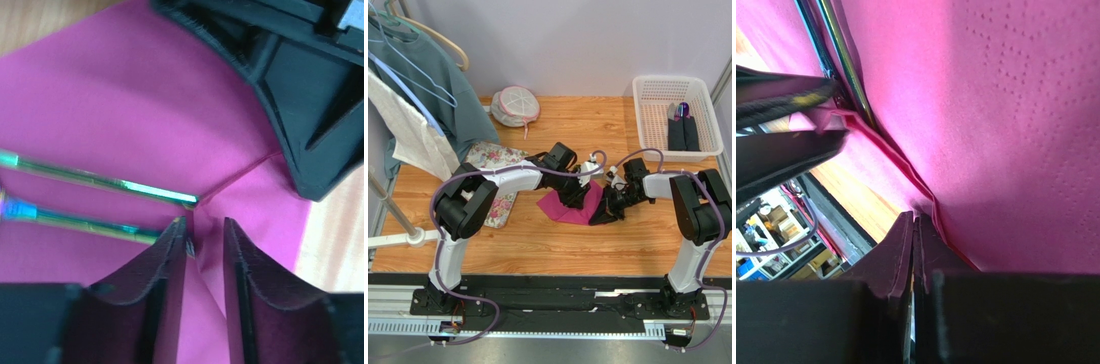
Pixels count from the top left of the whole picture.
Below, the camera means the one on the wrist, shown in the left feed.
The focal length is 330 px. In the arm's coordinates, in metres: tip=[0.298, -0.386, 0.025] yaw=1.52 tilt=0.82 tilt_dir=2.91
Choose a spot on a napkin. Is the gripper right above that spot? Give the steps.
Napkin: pixel (106, 107)
Where the gripper would land: (200, 223)
Gap right in the image ≈ -0.043 m
Gap up in the image ≈ 0.054 m
Image right, in the arm's axes = (cos(yaw), sin(yaw)) = (cos(1.52), sin(1.52)) = (0.051, 0.999)
Image up, in the arm's axes = (-sin(yaw), cos(yaw)) = (-0.999, 0.051)
Move = gap right · image right + gap up · image up = -0.043 · (0.051, 0.999) + 0.054 · (-0.999, 0.051) = (-0.056, -0.040) m
New position = tip + move = (0.298, -0.386) + (-0.056, -0.040) = (0.242, -0.426) m
Length of the move = √((-0.056)² + (-0.040)²) = 0.069 m
Lined up (within 0.02 m)? 0.069 ≥ 0.02, so no
